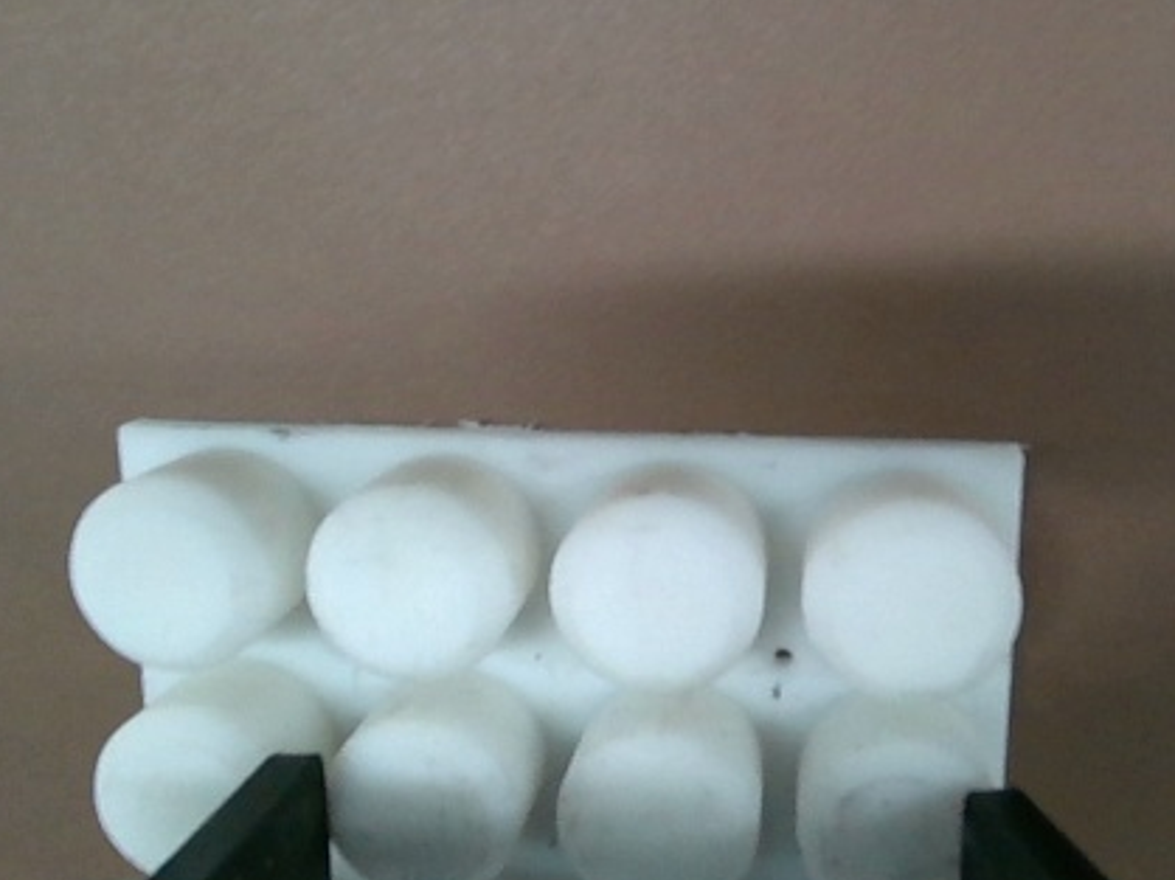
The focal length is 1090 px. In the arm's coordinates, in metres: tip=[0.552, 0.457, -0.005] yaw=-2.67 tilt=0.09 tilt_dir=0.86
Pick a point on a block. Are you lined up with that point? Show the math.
Block: pixel (650, 704)
Where the gripper would land: (663, 782)
Gap right in the picture ≈ 0.002 m
Gap up in the picture ≈ 0.025 m
Picture right, in the arm's axes = (cos(yaw), sin(yaw)) = (cos(-2.67), sin(-2.67)) = (-0.891, -0.454)
Picture up, in the arm's axes = (-sin(yaw), cos(yaw)) = (0.454, -0.891)
Move = gap right × picture right + gap up × picture up = 0.002 × (-0.891, -0.454) + 0.025 × (0.454, -0.891) = (0.010, -0.023) m
Target = tip + move = (0.552, 0.457) + (0.010, -0.023) = (0.562, 0.434) m
Distance to move = √(0.010² + (-0.023)²) = 0.025 m
Lined up (within 0.02 m)? 0.025 ≥ 0.02, so no
